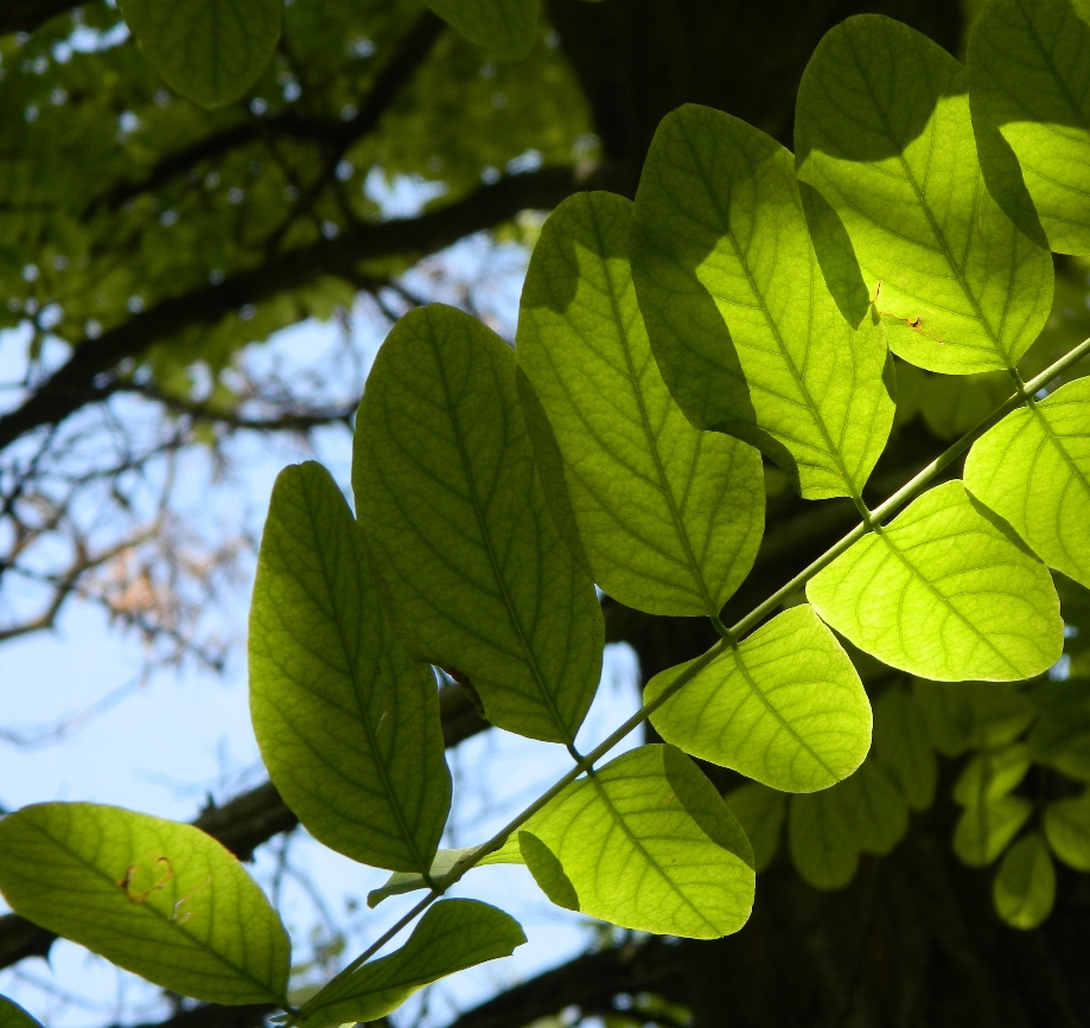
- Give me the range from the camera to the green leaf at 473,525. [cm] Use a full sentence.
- Relative to the camera, the green leaf at 473,525 sits at a depth of 15.0cm.
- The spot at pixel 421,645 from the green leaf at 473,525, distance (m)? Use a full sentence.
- Going straight from the spot at pixel 421,645 to the green leaf at 473,525 covers 0.012m.
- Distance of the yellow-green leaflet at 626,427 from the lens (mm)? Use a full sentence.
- The estimated depth of the yellow-green leaflet at 626,427 from the camera is 152mm.
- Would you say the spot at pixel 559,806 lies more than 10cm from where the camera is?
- yes
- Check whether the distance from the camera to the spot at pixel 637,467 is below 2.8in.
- no
